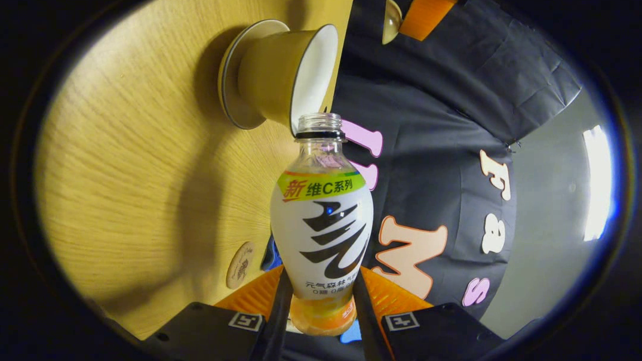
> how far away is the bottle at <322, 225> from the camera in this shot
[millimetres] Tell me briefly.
The bottle at <322, 225> lies at roughly 84 mm from the camera.
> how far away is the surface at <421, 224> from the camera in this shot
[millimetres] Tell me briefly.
The surface at <421, 224> lies at roughly 683 mm from the camera.
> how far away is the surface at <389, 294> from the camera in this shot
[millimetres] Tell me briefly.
The surface at <389, 294> lies at roughly 88 mm from the camera.
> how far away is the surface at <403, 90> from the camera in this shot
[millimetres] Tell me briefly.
The surface at <403, 90> lies at roughly 732 mm from the camera.
